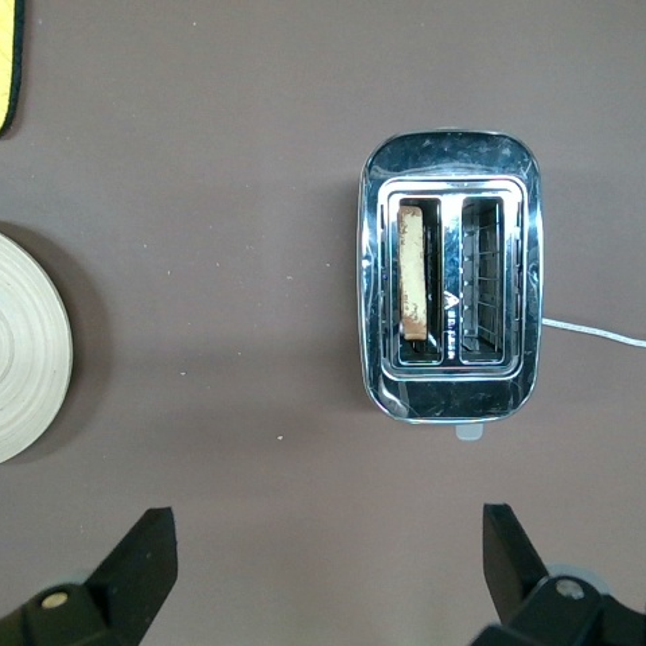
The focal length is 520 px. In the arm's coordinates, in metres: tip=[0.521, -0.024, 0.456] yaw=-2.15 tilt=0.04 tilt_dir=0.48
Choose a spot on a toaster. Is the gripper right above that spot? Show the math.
Toaster: at (448, 202)
Where the gripper would land: (360, 362)
Error right in the image ~ 0.075 m
Error up in the image ~ 0.134 m
Image right, in the arm's axes = (cos(yaw), sin(yaw)) = (cos(-2.15), sin(-2.15)) = (-0.547, -0.837)
Image up, in the arm's axes = (-sin(yaw), cos(yaw)) = (0.837, -0.547)
Move = error right * image right + error up * image up = 0.075 * (-0.547, -0.837) + 0.134 * (0.837, -0.547) = (0.071, -0.136) m
Target = tip + move = (0.521, -0.024) + (0.071, -0.136) = (0.592, -0.160) m
Length of the move = sqrt(0.071**2 + (-0.136)**2) = 0.153 m
Lined up (within 0.02 m)? 0.153 >= 0.02, so no
